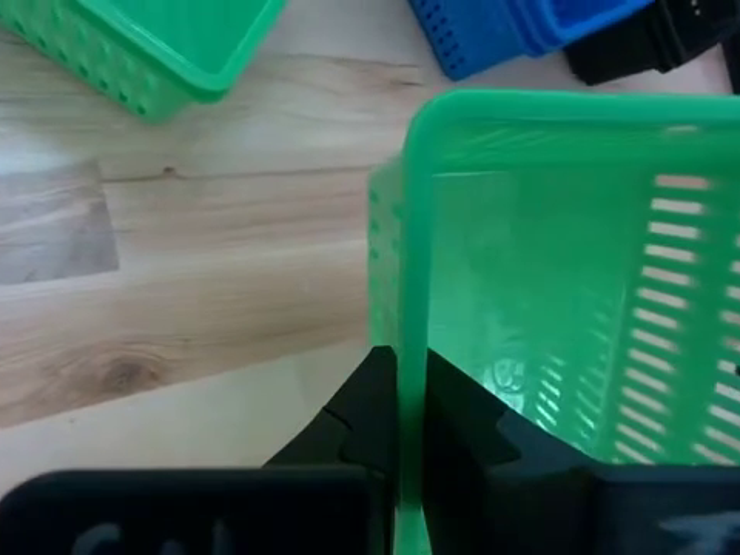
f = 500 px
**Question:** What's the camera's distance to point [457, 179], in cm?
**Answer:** 14.9 centimetres.

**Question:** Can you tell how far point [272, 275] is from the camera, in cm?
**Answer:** 20.4 centimetres.

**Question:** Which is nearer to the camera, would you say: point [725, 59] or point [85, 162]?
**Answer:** Point [85, 162].

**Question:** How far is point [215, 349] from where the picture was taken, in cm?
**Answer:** 18.7 centimetres.

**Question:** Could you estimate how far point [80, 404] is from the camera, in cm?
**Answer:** 16.0 centimetres.

